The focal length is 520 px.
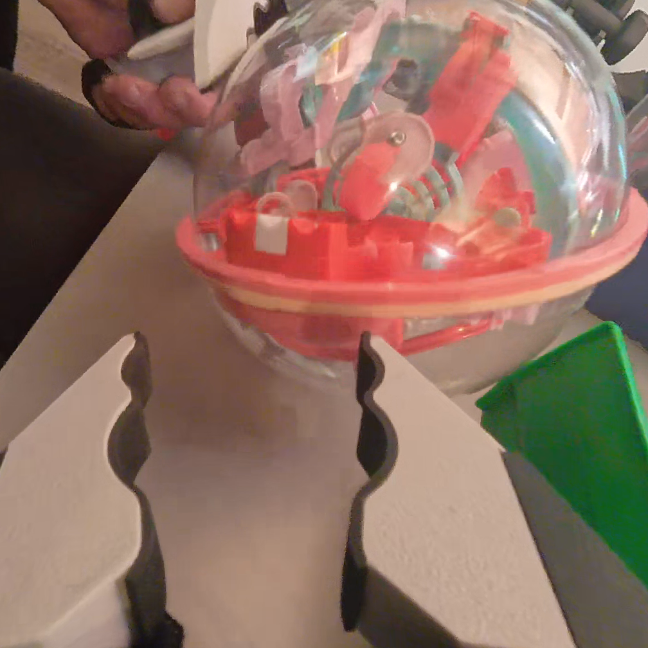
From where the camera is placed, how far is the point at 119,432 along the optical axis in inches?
3.55

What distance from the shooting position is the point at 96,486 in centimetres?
7.6

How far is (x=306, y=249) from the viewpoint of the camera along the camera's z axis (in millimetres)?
133

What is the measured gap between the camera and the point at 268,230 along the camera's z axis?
0.445 feet

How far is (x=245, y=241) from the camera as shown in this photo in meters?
0.14

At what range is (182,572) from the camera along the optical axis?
0.539 ft

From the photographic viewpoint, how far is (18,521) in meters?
0.07
